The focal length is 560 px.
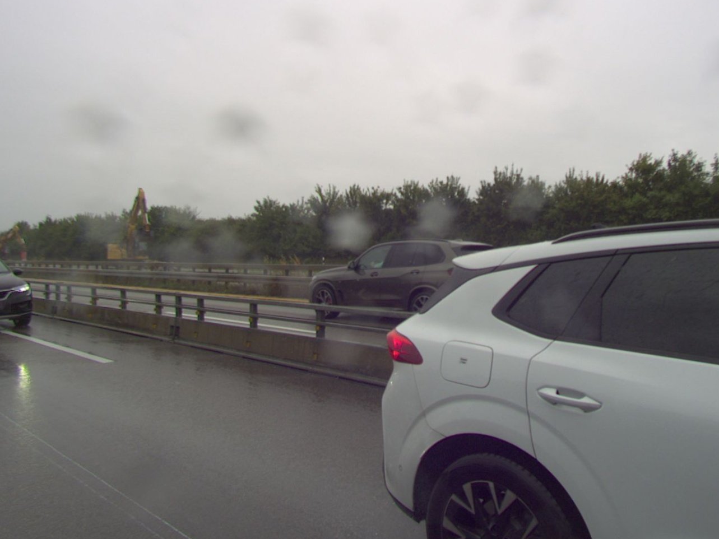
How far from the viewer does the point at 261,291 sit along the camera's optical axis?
70.0ft

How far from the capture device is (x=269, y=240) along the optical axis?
63.9 metres

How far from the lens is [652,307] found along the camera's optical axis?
2.13 metres

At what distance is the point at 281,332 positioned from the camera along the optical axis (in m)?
11.0

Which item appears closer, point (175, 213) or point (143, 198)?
point (143, 198)

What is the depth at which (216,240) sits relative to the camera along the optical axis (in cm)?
7051

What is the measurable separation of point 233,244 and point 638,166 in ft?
149

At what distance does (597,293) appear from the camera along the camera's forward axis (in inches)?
80.4

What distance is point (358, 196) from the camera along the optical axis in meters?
55.4

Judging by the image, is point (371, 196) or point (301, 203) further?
point (301, 203)

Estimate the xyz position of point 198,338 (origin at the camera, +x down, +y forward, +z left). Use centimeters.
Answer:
(108, 935, 258)

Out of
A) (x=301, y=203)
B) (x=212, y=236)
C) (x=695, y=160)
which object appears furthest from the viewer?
(x=212, y=236)

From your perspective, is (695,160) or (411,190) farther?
(411,190)

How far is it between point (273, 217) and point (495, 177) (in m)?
29.5

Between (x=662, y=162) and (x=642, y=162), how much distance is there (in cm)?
122

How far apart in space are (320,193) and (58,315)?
46.2 meters

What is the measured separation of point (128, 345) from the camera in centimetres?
1084

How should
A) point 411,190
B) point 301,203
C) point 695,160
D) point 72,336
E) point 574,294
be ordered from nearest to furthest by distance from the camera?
point 574,294, point 72,336, point 695,160, point 411,190, point 301,203

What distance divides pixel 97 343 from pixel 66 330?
1.01m

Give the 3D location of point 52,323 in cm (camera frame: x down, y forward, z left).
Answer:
(121, 1385, 718)

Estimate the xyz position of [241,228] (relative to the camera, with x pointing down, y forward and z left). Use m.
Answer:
(-4.93, 69.06, 14.24)

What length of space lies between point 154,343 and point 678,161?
34.4 meters

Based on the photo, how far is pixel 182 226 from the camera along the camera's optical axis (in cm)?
7751
